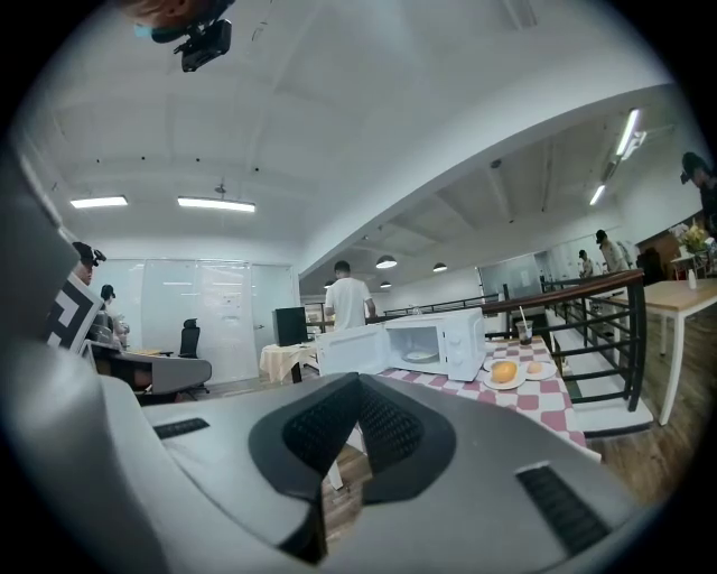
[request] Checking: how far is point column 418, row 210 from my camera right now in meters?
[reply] 3.21
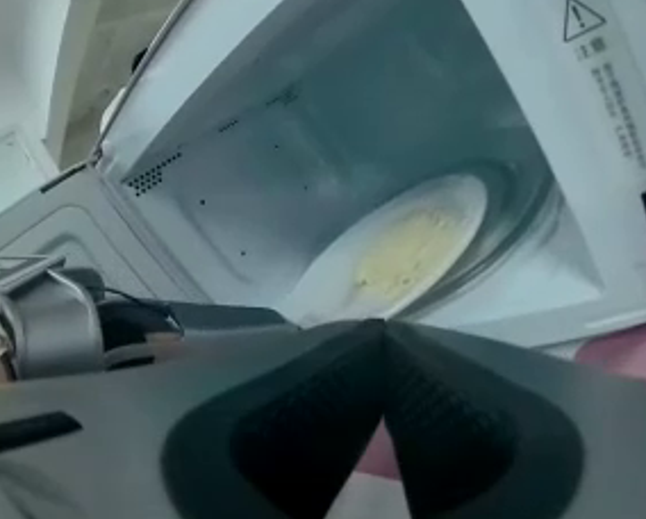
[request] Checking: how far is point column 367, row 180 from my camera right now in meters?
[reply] 0.44
